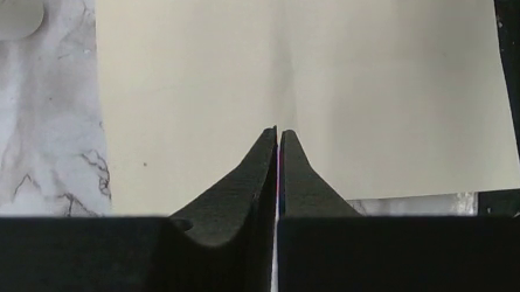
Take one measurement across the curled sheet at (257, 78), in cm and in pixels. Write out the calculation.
Real size ≈ 21.7 cm
Edges: (102, 101), (496, 44)
Apparent size = sqrt((496 - 102)^2 + (101 - 44)^2) = 398 px
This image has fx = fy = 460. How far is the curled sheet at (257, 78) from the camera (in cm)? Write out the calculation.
Distance from the camera = focal length * real size / apparent size = 460 * 21.7 / 398 = 25.1 cm
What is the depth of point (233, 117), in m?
0.250
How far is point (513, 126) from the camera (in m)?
0.233
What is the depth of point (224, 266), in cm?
4.7
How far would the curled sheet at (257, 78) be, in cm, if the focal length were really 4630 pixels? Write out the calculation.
Distance from the camera = focal length * real size / apparent size = 4630 * 21.7 / 398 = 252.4 cm
